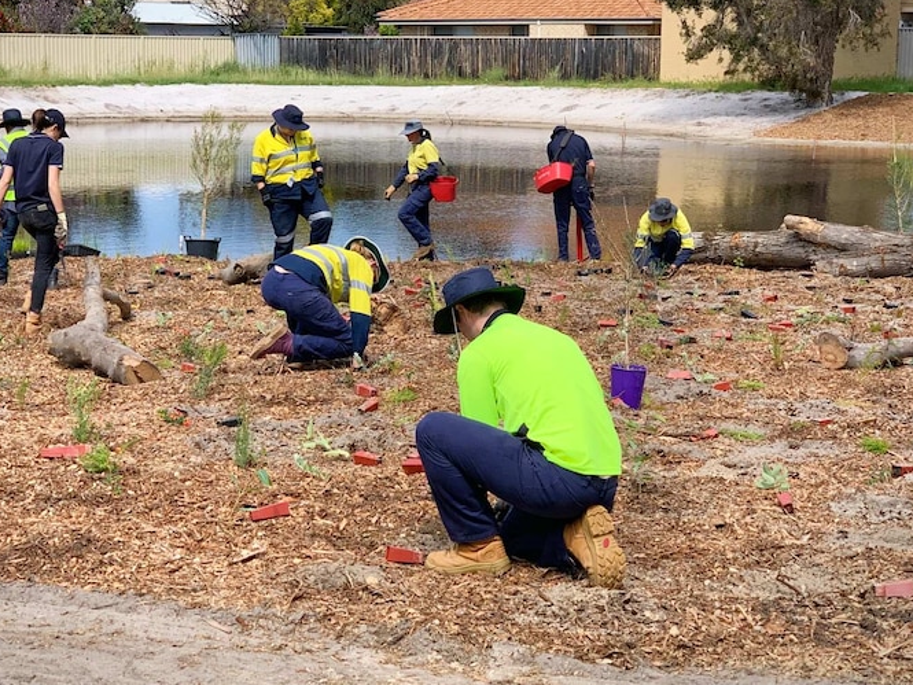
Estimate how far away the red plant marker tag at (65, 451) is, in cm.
798.8
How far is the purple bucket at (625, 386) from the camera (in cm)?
878.9
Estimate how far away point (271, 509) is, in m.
6.992
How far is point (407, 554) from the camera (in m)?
6.457
